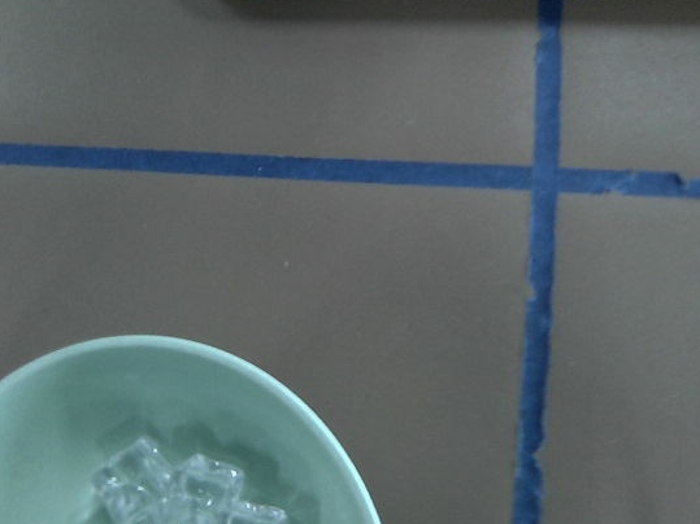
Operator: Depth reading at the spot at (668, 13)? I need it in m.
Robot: 0.242
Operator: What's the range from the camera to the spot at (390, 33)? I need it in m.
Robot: 0.254
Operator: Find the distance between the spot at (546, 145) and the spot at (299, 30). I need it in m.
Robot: 0.114
